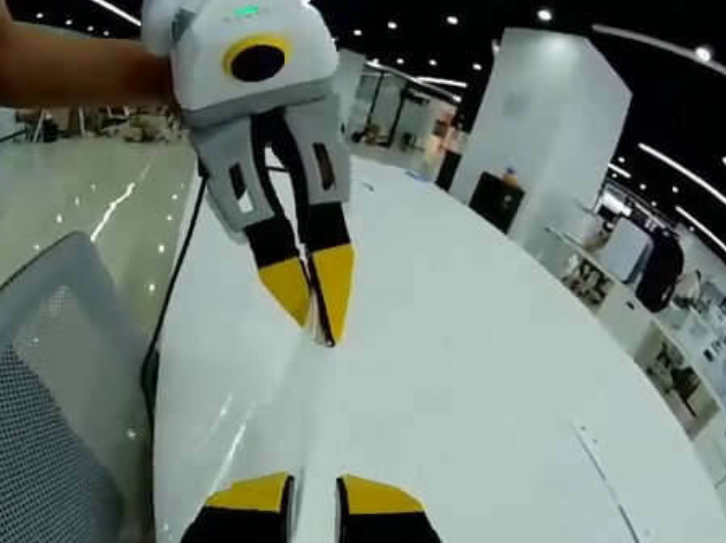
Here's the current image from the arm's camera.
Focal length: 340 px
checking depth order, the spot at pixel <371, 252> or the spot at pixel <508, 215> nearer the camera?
the spot at pixel <371, 252>
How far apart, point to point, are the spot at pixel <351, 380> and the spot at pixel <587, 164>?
3060 millimetres
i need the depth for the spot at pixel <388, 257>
727 millimetres
